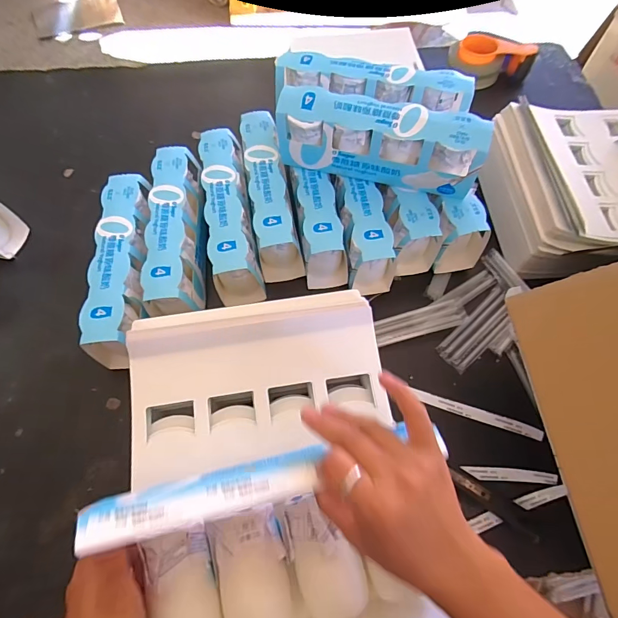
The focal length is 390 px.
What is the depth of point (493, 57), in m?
0.78
